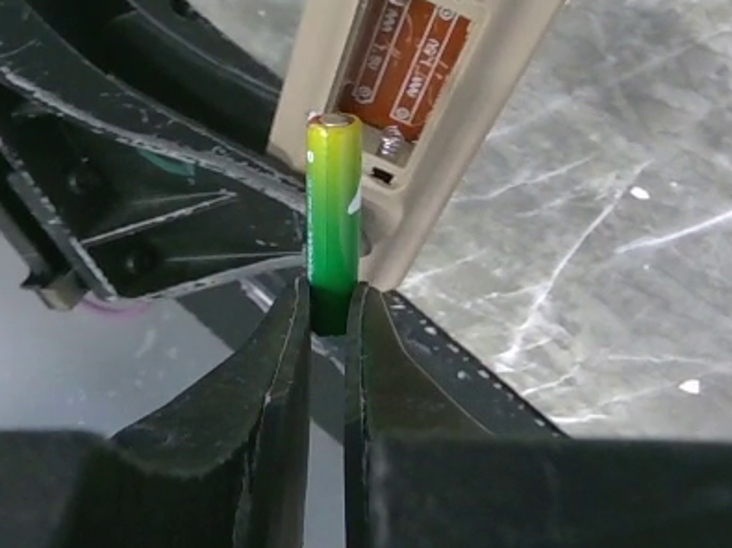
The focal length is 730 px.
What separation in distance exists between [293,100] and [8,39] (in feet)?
0.23

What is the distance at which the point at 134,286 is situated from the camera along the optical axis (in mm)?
213

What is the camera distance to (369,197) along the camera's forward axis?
0.18 m

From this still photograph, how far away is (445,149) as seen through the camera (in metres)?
0.17

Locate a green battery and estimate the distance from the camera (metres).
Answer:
(332, 199), 0.132 metres

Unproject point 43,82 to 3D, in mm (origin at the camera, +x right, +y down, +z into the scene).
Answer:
(-78, -46, 172)

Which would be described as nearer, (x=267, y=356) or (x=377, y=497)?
(x=377, y=497)

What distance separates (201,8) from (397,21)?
280 mm

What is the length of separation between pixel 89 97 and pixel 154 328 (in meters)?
0.36

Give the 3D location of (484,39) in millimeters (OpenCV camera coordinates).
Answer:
(23, -46, 138)

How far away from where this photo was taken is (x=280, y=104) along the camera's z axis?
0.18 meters

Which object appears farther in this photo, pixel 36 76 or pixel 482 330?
pixel 482 330

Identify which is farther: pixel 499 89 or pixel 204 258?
pixel 204 258

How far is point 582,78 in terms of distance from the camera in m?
0.33

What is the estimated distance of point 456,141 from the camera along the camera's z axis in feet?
0.54

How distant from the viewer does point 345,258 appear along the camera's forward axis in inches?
5.44

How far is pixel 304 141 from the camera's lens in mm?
180

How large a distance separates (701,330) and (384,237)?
238 mm
